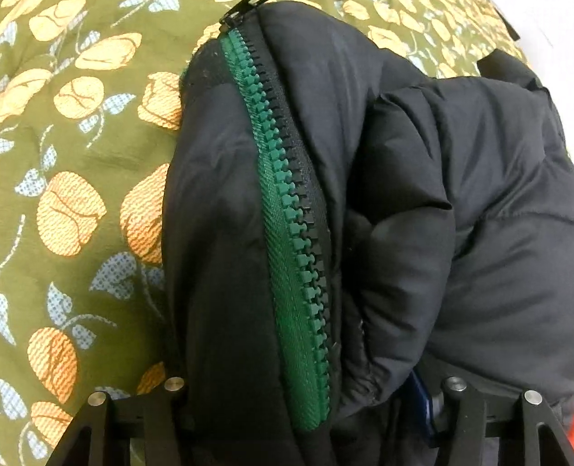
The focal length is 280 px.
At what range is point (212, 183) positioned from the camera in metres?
0.069

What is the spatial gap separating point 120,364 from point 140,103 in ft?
0.404

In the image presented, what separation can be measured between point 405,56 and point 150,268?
0.274 meters

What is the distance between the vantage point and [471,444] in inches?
1.51

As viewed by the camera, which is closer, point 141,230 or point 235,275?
point 235,275

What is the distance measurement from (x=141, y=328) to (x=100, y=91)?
0.395 feet

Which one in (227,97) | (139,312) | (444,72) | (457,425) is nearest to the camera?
(457,425)

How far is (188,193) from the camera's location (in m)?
0.071

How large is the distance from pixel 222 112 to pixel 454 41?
40.6 cm

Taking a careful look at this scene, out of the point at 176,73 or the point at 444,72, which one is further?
the point at 444,72

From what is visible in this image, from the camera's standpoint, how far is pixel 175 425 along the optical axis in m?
0.054

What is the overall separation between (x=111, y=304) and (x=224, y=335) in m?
0.075

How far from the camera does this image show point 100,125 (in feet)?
0.352

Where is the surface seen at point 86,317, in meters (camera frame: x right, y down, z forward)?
(-0.088, 0.034, 0.095)

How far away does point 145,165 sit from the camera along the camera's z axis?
114 millimetres

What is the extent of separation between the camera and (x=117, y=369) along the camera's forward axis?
9.7cm

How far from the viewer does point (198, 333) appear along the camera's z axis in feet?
0.206

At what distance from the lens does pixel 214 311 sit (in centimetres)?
6.2

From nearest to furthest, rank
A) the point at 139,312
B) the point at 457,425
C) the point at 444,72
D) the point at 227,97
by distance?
1. the point at 457,425
2. the point at 227,97
3. the point at 139,312
4. the point at 444,72

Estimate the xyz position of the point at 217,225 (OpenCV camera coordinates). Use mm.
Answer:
(-17, -2, 66)

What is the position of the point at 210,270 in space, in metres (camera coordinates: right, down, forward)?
(-0.018, 0.009, 0.065)

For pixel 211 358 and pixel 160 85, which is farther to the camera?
pixel 160 85

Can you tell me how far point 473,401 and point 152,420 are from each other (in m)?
0.085
